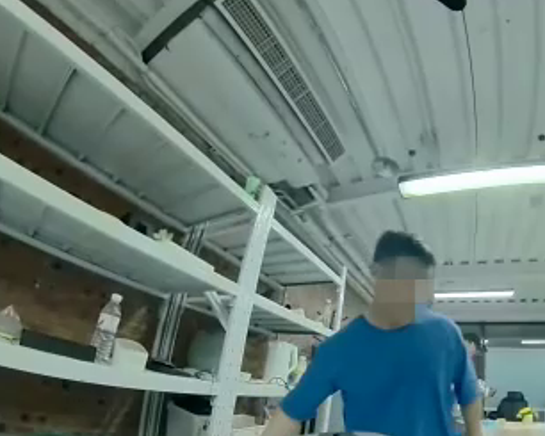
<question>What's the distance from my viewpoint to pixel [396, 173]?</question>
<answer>5.5ft</answer>
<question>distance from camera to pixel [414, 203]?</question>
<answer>8.1ft</answer>
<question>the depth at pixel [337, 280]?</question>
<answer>6.1ft</answer>
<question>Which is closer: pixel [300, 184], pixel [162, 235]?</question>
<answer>Pixel [162, 235]</answer>
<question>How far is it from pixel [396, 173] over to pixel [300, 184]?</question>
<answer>2.4ft</answer>
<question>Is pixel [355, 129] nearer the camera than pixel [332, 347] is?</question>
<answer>No</answer>
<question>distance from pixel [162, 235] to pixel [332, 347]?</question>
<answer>2.5ft</answer>
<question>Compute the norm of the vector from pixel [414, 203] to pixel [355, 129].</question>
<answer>3.4ft</answer>
